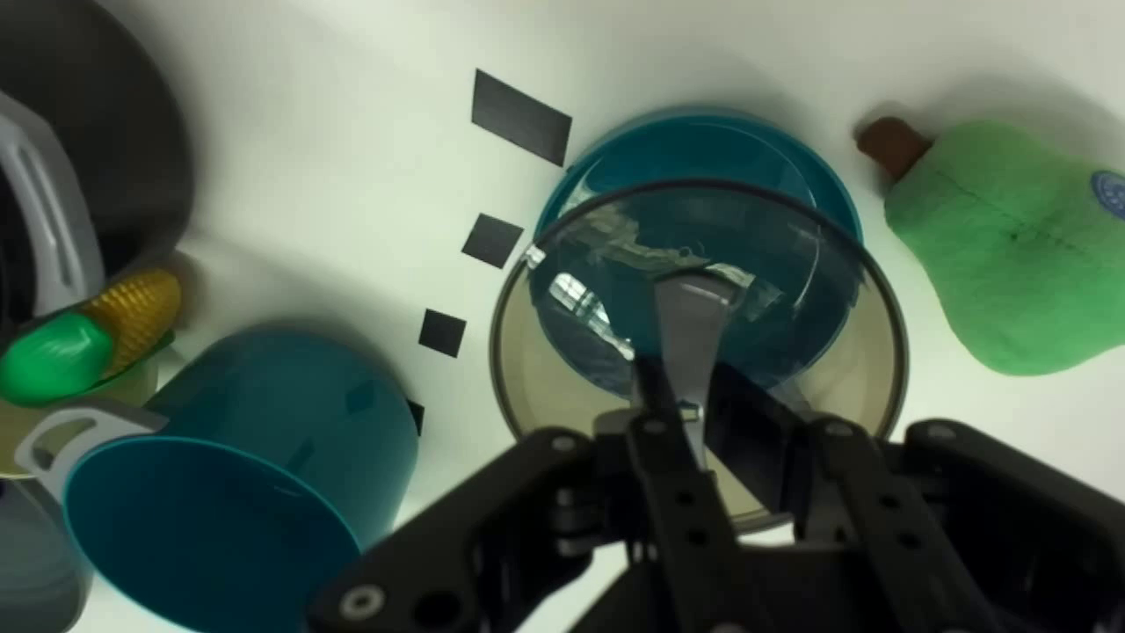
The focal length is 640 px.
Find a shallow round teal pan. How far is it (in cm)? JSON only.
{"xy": [724, 150], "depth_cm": 21.2}
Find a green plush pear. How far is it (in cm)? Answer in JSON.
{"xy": [1011, 254], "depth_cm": 18.7}
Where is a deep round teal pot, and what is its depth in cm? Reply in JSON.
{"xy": [330, 403], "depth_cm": 25.4}
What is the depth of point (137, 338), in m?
0.264
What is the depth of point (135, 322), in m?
0.261
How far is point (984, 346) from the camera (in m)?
0.209
